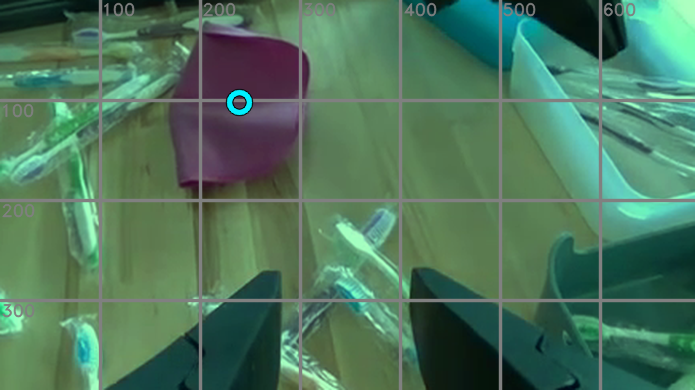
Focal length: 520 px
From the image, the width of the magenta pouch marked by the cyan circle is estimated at 0.119 meters.
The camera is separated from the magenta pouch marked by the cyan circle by 0.448 meters.
